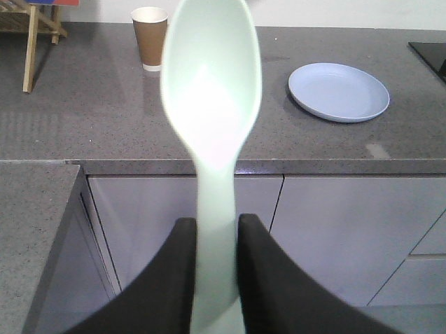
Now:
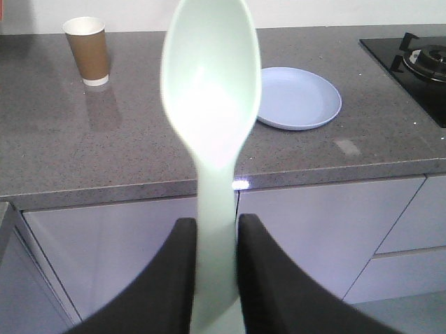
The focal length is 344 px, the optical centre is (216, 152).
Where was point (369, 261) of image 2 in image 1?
[403, 261]
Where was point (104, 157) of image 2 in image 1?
[163, 133]
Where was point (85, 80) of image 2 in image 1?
[144, 66]
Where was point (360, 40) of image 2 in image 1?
[409, 43]
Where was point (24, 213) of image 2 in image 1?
[89, 178]
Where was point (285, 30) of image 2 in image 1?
[333, 30]
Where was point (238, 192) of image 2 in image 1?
[282, 176]
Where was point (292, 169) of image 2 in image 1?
[338, 157]
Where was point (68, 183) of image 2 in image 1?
[132, 153]
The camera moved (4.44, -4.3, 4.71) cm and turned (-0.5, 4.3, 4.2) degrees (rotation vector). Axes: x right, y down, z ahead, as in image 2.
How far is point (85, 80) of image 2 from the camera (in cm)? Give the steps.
Same point in image 1: (144, 66)
Lens distortion: small
Without the rotation = (144, 66) rotated by (0.5, -4.3, -4.2) degrees = (110, 68)
Shift in x = 110 - 85 = 25 px
Pixels from centre = 110 - 216 = -106 px
Depth = (focal length * move right - pixels from centre * move ahead) / shift = (344 * 4.44 - (-106) * 4.71) / 25 = (1527.36 - (-499.26)) / 25 = 2026.62 / 25 = 81.1 cm
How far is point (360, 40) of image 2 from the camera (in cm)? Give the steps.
Same point in image 1: (409, 43)
Lens distortion: small
Without the rotation = (409, 43) rotated by (0.5, -4.3, -4.2) degrees = (369, 31)
Shift in x = 369 - 360 = 9 px, too small to triangulate
Depth: about 102.0 cm
